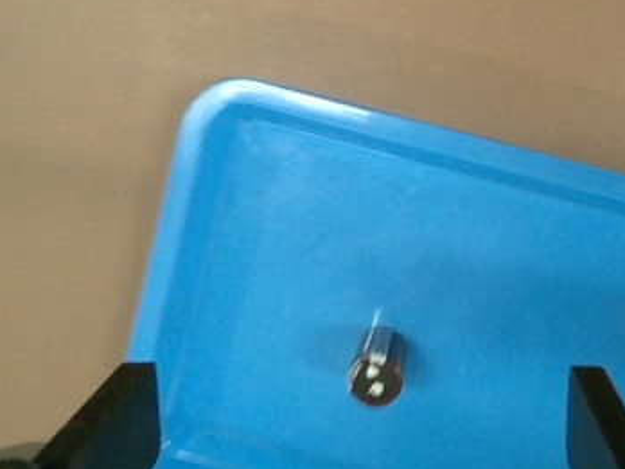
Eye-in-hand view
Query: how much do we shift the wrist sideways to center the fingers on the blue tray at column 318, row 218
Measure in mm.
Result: For the blue tray at column 318, row 218: 42 millimeters to the left.
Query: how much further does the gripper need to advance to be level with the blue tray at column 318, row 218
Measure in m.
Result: About 0.253 meters.
